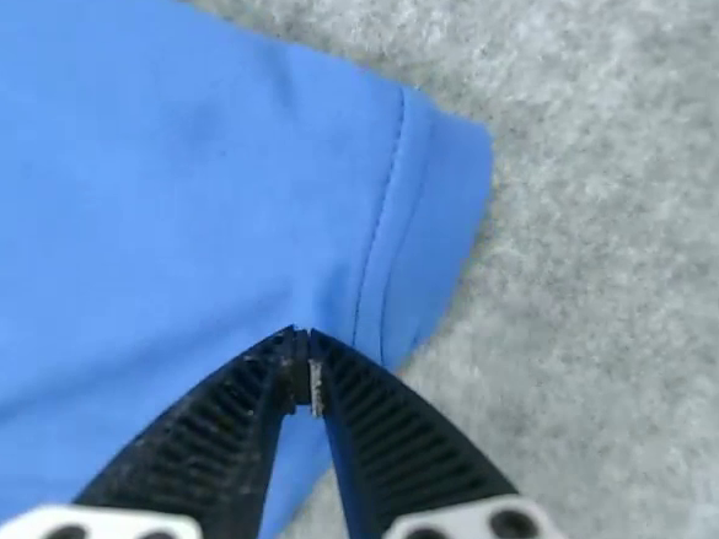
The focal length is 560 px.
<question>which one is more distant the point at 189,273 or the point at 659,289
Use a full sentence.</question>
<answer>Checking the point at 189,273 against the point at 659,289, the farther from the camera turns out to be the point at 659,289.</answer>
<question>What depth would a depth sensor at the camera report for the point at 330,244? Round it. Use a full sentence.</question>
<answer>In this image, the depth of the point at 330,244 is roughly 5 in.</answer>
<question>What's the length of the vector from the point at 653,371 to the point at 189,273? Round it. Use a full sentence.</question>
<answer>From the point at 653,371 to the point at 189,273 it is 5 in.</answer>
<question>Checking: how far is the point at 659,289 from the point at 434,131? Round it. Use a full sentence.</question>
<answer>The real-world distance between the point at 659,289 and the point at 434,131 is approximately 3 in.</answer>
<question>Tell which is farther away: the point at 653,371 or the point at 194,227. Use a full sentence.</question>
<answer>Of the pair the point at 653,371 and the point at 194,227, the one farther out is the point at 653,371.</answer>
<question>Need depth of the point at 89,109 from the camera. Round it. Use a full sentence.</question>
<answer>Along the camera's viewing axis, the point at 89,109 is 5 in out.</answer>
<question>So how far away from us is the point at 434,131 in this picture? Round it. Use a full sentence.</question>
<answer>The z-distance from the camera to the point at 434,131 is 5 in.</answer>
